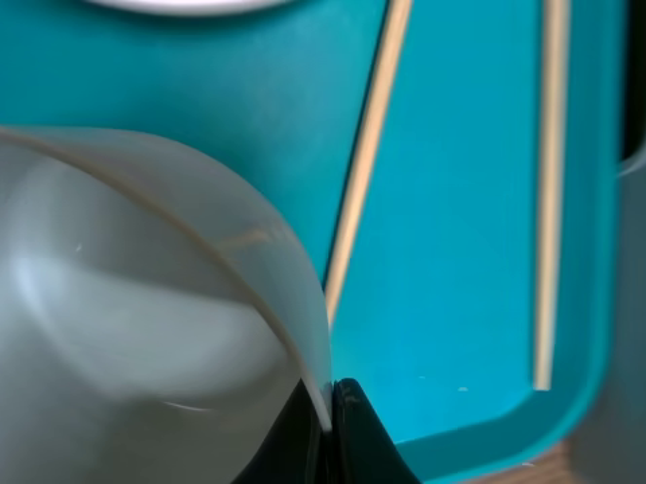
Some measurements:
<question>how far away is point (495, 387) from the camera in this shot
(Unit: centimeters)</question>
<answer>19.5</answer>
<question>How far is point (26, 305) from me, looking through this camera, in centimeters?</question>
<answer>13.3</answer>
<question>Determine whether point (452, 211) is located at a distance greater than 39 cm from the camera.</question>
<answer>No</answer>
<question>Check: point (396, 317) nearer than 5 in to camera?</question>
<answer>No</answer>
